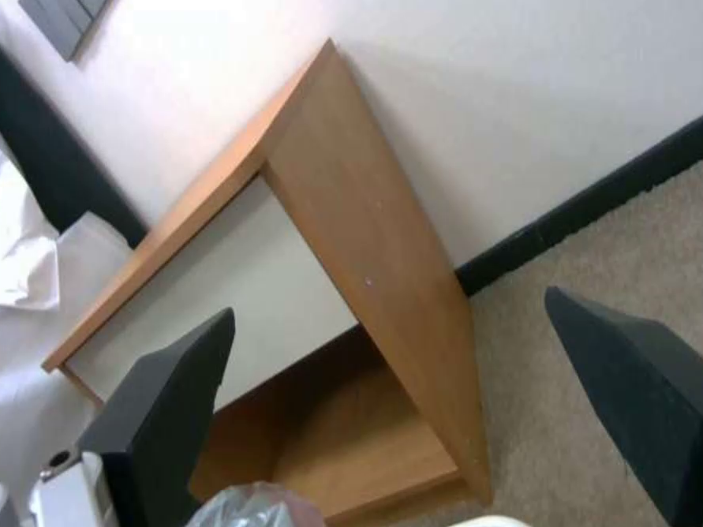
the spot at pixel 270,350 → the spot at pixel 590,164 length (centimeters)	55.8
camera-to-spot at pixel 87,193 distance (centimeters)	73.0
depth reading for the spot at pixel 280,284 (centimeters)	38.4
